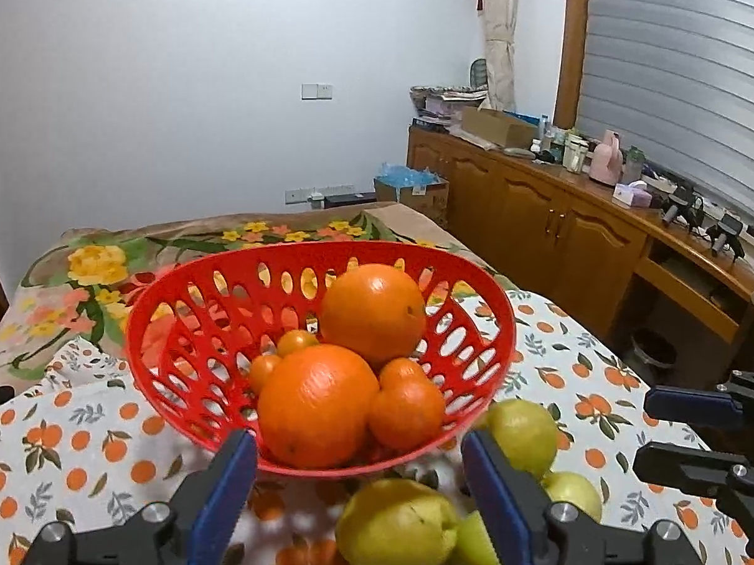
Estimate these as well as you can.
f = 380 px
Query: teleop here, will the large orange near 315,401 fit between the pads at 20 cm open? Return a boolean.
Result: True
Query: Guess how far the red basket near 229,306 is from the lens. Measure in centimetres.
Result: 30.3 cm.
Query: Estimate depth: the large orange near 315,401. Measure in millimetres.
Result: 211 mm.
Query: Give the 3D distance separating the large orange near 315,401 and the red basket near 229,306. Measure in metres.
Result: 0.139 m.
